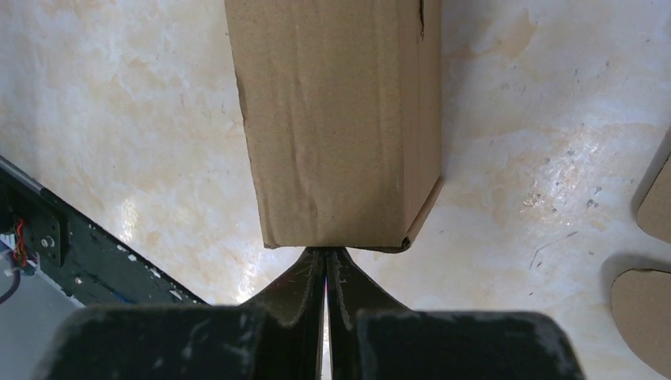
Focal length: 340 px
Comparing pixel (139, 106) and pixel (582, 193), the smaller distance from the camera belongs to pixel (582, 193).
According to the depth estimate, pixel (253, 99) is 0.11 m from the camera.
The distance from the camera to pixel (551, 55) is 0.16 m.
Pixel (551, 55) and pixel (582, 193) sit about 0.07 m from each other.
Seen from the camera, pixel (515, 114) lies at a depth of 0.17 m.
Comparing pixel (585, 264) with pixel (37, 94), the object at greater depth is pixel (37, 94).
